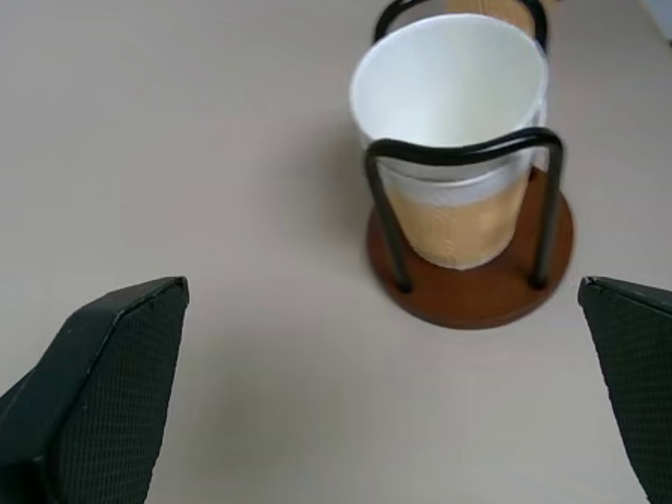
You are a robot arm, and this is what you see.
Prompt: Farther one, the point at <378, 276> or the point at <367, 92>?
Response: the point at <378, 276>

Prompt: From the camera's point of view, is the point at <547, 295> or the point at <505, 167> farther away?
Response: the point at <547, 295>

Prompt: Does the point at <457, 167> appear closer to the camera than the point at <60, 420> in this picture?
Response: no

